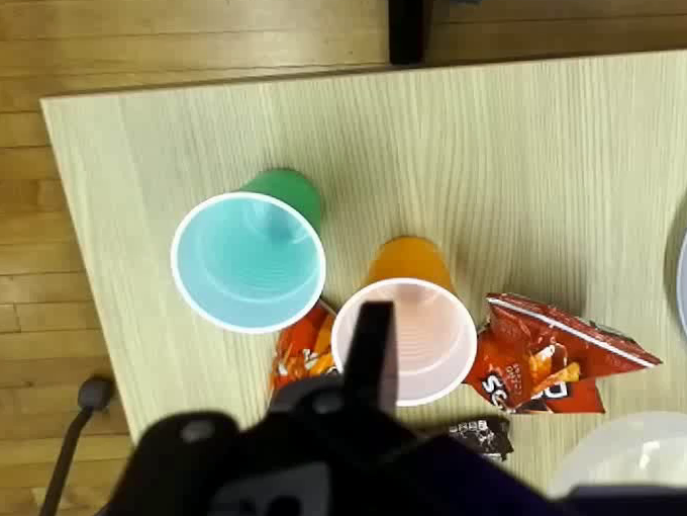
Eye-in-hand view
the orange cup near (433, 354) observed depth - 519 mm.
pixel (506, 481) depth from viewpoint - 89 mm.
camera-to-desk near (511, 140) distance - 537 mm.
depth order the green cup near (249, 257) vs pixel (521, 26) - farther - Pixel (521, 26).
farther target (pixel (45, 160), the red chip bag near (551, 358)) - Pixel (45, 160).
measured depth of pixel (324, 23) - 1349 mm.
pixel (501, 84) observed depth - 523 mm.
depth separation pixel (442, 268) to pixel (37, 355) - 1164 mm.
